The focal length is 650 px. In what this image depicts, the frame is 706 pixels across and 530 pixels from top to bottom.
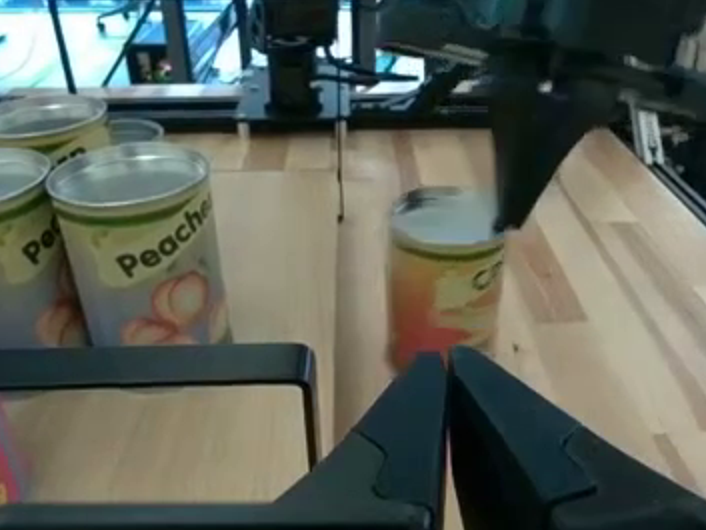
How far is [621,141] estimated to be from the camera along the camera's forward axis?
70.6cm

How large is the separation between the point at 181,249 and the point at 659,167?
0.536 metres

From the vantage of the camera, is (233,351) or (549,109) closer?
(233,351)

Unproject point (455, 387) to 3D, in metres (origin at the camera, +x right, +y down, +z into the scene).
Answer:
(0.015, 0.017, 0.091)

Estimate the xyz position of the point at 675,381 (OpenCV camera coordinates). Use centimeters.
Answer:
(19.3, 7.0, 37.9)

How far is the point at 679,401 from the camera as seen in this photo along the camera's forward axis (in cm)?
36.4

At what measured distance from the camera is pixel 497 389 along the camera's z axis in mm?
86

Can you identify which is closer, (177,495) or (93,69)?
(177,495)

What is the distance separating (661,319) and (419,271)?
19.9 centimetres

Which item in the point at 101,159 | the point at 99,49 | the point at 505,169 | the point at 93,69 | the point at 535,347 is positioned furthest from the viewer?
the point at 99,49

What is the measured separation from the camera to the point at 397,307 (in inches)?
14.33

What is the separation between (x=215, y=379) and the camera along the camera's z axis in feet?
0.389

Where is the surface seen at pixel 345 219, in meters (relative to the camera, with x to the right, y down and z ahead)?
(-0.006, -0.039, 0.555)

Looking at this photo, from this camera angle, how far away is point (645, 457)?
1.085ft

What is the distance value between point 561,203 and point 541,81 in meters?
0.288

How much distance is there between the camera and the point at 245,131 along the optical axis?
72.6 centimetres

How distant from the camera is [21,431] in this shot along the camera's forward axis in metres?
0.305

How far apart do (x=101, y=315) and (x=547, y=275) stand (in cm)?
31.6

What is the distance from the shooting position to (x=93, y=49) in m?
4.087

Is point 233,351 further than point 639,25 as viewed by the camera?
No

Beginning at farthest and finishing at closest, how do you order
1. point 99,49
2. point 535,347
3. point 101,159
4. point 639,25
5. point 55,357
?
point 99,49, point 535,347, point 101,159, point 639,25, point 55,357

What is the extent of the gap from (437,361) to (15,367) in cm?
7.8

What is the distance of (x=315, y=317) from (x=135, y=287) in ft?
0.368
